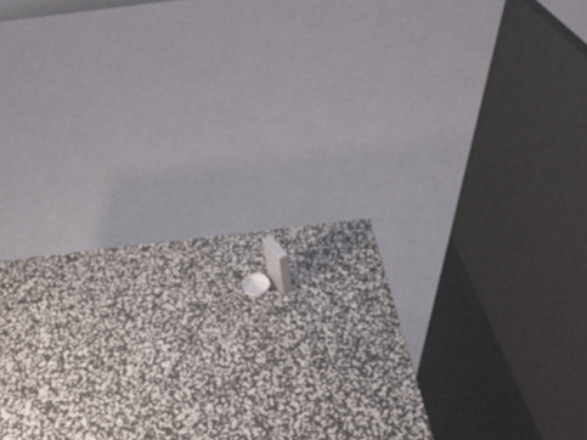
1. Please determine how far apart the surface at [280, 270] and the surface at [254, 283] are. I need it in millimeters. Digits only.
112
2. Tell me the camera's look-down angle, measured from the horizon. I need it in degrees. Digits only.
44
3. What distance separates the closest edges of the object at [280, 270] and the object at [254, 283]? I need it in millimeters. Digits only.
9
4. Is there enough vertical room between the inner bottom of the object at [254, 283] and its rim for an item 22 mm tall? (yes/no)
no
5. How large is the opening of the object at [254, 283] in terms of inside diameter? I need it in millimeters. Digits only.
57
